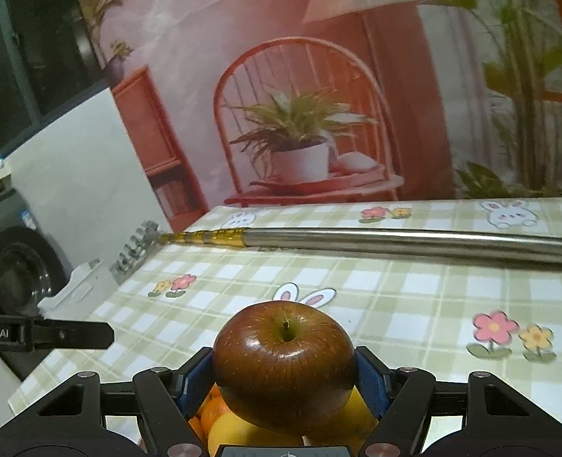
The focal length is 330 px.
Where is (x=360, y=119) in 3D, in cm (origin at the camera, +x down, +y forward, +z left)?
(-22.9, 66.3, -16.2)

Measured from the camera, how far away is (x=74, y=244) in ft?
4.673

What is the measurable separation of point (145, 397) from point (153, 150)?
3.185ft

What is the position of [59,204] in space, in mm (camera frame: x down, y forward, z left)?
(-148, 1357, 1045)

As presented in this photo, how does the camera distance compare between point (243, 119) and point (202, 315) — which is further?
point (243, 119)

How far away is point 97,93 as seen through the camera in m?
1.227

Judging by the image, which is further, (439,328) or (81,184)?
(81,184)

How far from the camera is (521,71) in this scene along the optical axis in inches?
17.93

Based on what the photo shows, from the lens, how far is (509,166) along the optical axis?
0.557 m

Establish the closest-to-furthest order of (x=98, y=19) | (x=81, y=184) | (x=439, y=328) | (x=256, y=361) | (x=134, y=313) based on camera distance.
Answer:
(x=256, y=361) → (x=439, y=328) → (x=134, y=313) → (x=98, y=19) → (x=81, y=184)

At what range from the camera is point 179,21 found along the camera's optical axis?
69.4 cm

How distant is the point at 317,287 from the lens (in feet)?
1.231

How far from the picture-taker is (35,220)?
4.426 ft

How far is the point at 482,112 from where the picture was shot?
538mm

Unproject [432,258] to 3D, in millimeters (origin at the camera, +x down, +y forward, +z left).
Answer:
(29, 351, -169)

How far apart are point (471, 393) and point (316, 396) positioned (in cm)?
5.6

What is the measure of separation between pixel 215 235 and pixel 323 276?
9.49 inches

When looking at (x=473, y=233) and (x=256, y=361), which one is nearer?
(x=256, y=361)

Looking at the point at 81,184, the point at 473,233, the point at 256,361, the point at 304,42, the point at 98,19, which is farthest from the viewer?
the point at 81,184

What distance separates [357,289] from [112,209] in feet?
4.479

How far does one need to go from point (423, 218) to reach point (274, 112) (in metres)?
0.439

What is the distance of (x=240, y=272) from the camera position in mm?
464

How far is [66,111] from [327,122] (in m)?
1.234
